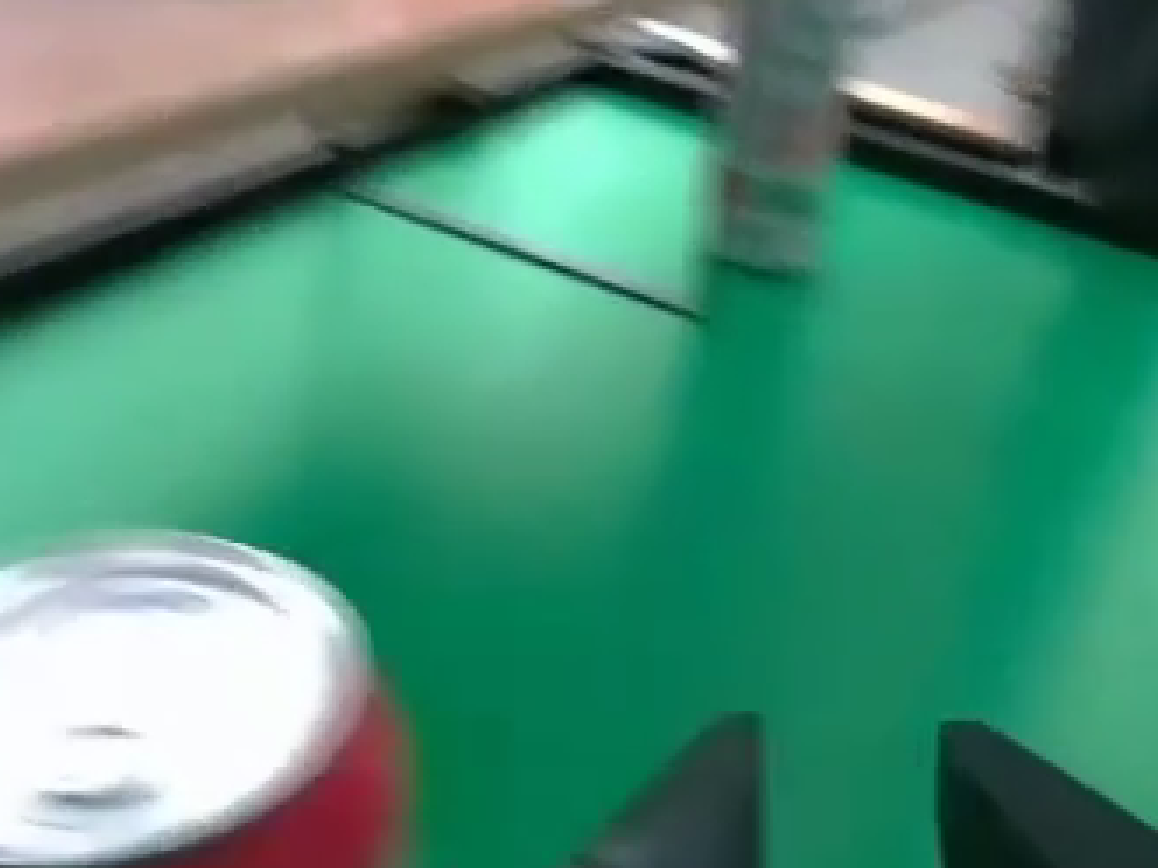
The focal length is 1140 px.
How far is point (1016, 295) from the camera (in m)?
0.56
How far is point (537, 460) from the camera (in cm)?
39.2
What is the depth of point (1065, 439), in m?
0.46
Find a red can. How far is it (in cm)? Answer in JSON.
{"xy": [113, 778], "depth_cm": 11.4}
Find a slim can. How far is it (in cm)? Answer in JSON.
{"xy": [781, 106], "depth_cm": 48.2}
